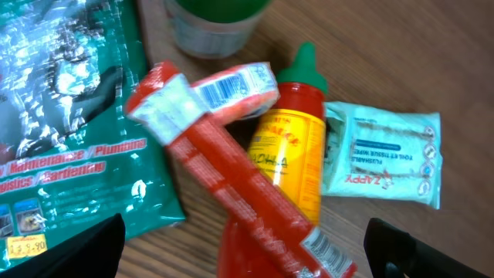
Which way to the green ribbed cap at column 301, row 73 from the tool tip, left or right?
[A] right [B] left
A
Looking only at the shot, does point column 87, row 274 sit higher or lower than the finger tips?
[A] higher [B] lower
B
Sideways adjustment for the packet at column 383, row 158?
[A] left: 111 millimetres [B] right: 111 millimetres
B
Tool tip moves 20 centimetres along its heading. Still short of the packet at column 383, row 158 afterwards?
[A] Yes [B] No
B
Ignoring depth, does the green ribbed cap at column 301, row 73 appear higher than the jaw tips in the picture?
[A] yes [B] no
A
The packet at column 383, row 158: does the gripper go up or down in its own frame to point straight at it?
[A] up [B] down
B
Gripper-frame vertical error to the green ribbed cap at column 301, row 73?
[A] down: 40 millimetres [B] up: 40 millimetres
B
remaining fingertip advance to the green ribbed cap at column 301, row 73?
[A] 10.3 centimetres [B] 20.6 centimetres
A
